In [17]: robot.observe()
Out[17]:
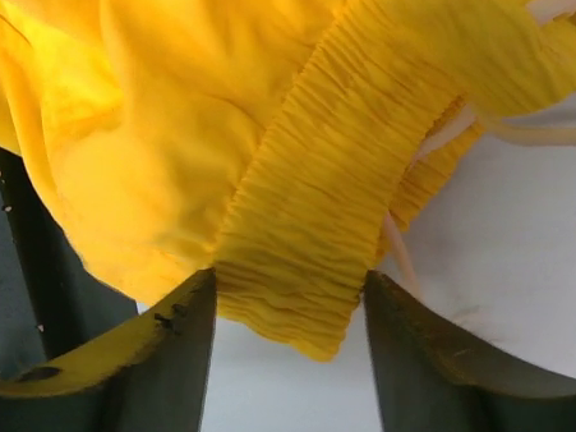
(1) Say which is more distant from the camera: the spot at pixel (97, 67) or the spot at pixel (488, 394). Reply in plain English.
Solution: The spot at pixel (97, 67) is the more distant one.
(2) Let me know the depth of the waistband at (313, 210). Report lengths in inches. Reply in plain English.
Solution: About 5.7 inches.
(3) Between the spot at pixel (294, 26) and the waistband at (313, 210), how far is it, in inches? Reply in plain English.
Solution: My estimate is 2.1 inches.
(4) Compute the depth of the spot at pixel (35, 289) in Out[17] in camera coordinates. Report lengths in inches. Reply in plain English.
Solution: Maybe 8.2 inches.
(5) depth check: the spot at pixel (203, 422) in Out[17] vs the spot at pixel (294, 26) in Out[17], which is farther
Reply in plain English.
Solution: The spot at pixel (203, 422) in Out[17] sits farther back.
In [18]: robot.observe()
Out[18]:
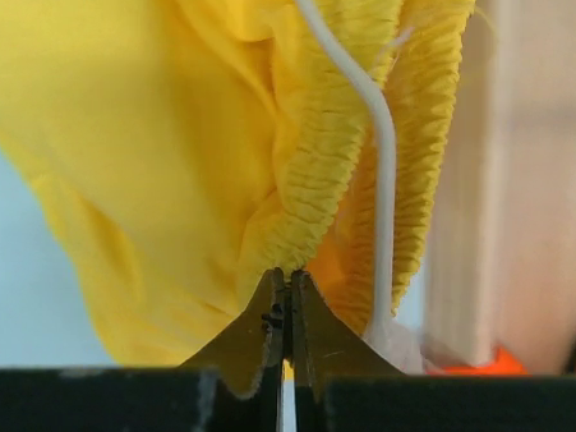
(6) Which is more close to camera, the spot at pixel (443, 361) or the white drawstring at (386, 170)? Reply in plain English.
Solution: The white drawstring at (386, 170) is closest.
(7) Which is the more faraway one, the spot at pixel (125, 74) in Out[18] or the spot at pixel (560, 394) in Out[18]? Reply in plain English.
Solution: The farther one is the spot at pixel (125, 74) in Out[18].
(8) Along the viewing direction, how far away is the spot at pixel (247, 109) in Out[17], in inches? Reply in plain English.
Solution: The depth is 5.7 inches.
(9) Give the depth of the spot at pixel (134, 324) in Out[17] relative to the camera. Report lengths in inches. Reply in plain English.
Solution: Approximately 4.0 inches.
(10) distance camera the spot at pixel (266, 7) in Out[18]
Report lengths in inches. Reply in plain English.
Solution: The spot at pixel (266, 7) in Out[18] sits about 6.3 inches away.
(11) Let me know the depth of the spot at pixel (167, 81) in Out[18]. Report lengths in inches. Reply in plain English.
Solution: That's 7.5 inches.
